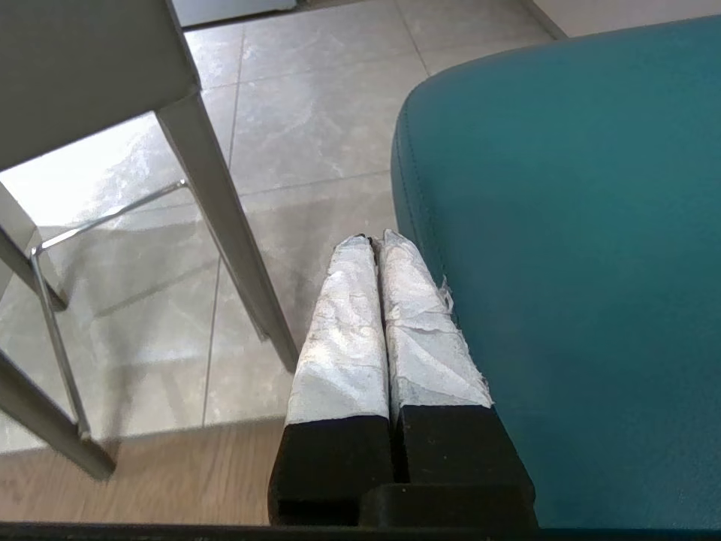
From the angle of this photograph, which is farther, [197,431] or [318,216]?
[318,216]

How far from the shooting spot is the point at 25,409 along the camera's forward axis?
0.618 meters

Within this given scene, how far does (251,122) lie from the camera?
145.3 centimetres

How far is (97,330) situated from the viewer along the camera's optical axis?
964 mm

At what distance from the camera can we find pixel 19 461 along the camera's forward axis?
0.788 meters

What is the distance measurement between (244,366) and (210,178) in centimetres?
43.1

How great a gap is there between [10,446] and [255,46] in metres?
1.498

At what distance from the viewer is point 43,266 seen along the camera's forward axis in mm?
1108

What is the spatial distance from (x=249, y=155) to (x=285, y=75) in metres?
0.428

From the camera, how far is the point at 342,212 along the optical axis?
114.9cm

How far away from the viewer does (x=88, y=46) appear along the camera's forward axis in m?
0.412

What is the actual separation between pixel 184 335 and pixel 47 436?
1.036 feet

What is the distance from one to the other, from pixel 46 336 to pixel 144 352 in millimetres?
238

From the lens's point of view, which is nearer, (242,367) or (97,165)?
(242,367)

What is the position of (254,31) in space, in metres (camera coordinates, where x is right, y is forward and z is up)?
(-0.409, 1.864, 0.922)

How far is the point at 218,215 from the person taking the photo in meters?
0.600

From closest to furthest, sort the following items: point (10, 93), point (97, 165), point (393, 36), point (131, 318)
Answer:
point (10, 93) → point (131, 318) → point (97, 165) → point (393, 36)

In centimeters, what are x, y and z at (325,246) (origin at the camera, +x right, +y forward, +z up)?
(-7.9, 107.3, 5.2)

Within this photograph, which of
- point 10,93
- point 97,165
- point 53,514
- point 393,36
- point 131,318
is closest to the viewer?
point 10,93

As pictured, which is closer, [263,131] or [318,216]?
[318,216]

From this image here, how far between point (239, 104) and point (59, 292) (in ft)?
2.651

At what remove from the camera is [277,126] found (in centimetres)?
142.4

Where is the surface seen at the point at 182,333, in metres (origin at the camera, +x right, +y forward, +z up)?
(-0.353, 0.944, -0.124)
